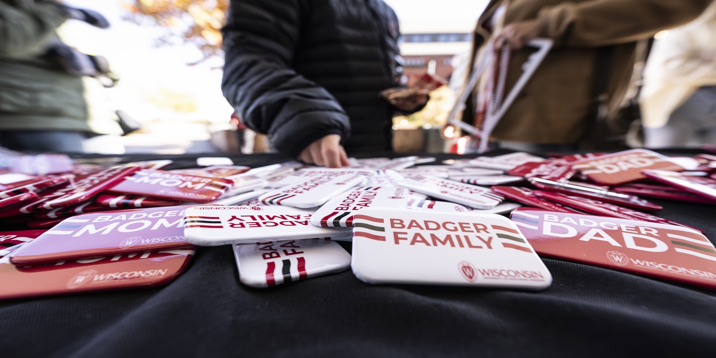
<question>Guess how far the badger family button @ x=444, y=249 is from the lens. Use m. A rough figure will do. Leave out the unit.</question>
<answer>0.12</answer>
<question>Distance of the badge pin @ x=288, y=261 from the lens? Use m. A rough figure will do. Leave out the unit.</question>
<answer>0.12</answer>
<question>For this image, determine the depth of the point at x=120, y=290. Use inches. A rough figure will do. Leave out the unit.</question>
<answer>4</answer>
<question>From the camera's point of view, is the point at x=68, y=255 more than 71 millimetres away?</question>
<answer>Yes</answer>
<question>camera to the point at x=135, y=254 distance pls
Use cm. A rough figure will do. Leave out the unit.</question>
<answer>12</answer>
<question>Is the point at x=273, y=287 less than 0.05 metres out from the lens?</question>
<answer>No</answer>
